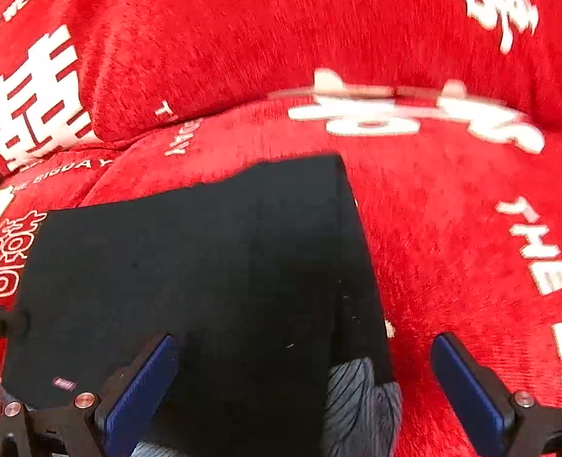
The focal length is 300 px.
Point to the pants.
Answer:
(193, 278)

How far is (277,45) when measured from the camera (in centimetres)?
36.1

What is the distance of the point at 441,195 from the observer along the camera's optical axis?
0.254 meters

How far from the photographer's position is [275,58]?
0.375 m

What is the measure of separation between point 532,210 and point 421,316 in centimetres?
18.0

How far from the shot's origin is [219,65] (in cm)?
38.5

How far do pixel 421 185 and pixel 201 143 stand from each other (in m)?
0.288

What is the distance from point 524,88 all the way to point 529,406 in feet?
1.660

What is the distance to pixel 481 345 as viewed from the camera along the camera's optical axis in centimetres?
15.6

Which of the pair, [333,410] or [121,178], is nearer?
[333,410]

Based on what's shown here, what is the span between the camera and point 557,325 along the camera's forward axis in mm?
144

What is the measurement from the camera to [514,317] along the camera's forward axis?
0.532 ft

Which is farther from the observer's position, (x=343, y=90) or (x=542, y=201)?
(x=343, y=90)

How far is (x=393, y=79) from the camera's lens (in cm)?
38.2

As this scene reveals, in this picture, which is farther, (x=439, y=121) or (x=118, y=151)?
(x=118, y=151)

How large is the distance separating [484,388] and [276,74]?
431 millimetres

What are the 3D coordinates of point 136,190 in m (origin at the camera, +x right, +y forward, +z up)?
(-0.181, 0.347, 0.049)

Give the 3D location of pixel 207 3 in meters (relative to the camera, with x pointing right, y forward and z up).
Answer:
(-0.108, 0.325, 0.312)
